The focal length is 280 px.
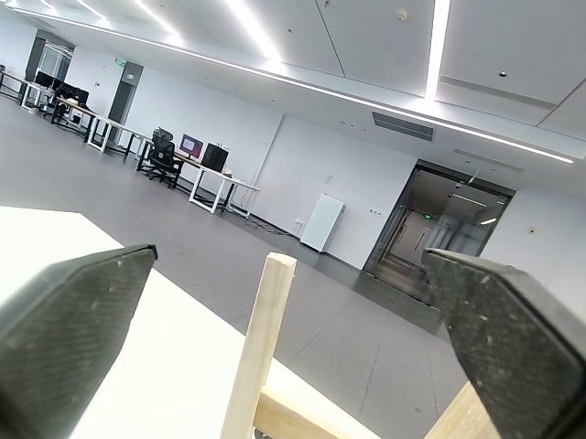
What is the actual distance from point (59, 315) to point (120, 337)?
0.024 meters

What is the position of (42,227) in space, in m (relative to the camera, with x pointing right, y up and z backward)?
(-0.512, 0.017, -0.569)

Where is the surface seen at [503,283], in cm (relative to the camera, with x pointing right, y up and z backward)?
(4.7, -1.1, -6.1)

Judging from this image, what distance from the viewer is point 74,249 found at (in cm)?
54.5

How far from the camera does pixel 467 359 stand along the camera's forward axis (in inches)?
2.82

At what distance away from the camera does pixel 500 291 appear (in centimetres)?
6.2

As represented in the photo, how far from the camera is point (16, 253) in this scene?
17.75 inches

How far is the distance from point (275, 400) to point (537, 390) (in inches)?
6.98

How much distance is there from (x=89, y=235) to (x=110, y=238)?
42mm

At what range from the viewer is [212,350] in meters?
0.430

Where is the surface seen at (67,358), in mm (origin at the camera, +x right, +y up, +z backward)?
(-46, -25, -56)

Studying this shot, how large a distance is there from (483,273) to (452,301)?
15mm

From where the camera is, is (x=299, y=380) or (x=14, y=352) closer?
(x=14, y=352)

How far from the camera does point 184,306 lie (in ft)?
1.676

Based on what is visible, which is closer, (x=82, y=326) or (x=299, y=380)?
(x=82, y=326)

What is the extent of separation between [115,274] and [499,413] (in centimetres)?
9.6

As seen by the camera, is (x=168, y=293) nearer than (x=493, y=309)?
No

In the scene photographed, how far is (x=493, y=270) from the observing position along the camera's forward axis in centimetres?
6.5

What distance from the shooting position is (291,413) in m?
0.193

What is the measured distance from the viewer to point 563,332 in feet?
0.160

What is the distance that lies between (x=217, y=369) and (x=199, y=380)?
3.5cm
